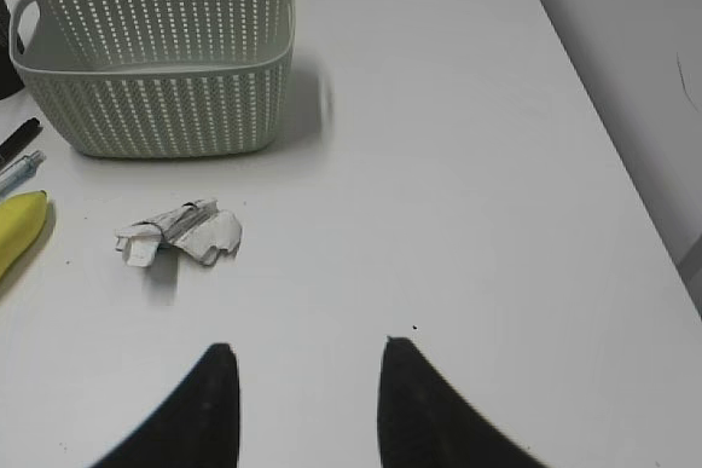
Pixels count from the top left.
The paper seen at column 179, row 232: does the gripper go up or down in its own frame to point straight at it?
down

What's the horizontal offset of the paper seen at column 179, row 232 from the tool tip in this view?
0.09 metres to the left

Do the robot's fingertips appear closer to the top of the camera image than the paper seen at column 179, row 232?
no

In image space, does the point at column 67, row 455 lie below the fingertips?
yes

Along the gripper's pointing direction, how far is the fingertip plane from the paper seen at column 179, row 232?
0.29 metres

